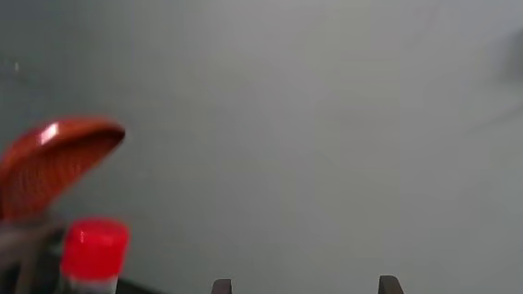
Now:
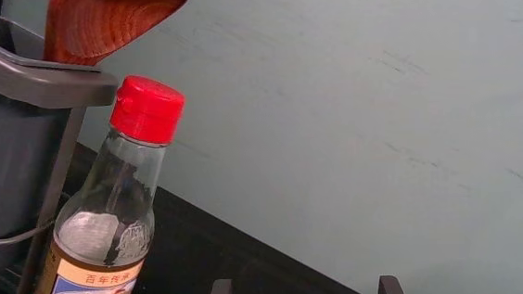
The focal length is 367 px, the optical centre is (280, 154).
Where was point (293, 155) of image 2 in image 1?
[263, 217]
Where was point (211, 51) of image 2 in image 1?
[169, 130]
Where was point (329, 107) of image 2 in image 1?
[289, 166]
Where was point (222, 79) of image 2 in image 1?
[183, 154]
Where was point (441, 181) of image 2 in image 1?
[407, 220]
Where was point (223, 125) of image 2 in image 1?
[191, 198]
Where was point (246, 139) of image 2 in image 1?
[215, 209]
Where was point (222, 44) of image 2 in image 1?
[178, 122]
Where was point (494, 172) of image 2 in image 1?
[453, 203]
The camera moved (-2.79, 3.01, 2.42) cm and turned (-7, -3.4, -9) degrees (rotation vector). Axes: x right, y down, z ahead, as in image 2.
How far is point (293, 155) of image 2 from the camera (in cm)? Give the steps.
In image 1: (263, 217)
Lens distortion: small
Without the rotation = (263, 217) rotated by (7, 3.4, 9) degrees = (279, 170)
Shift in y = 170 - 155 = 15 px
Pixels from centre = 170 - 154 = 16 px
Depth = (focal length * move down - pixels from centre * move ahead) / shift = (367 * 3.01 - 16 * 2.42) / 15 = (1104.67 - 38.72) / 15 = 1065.95 / 15 = 71.1 cm
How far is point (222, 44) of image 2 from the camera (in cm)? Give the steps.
In image 1: (178, 122)
Lens distortion: small
Without the rotation = (178, 122) rotated by (7, 3.4, 9) degrees = (209, 63)
Shift in y = 63 - 44 = 19 px
Pixels from centre = 63 - 154 = -91 px
Depth = (focal length * move down - pixels from centre * move ahead) / shift = (367 * 3.01 - (-91) * 2.42) / 19 = (1104.67 - (-220.22)) / 19 = 1324.89 / 19 = 69.7 cm
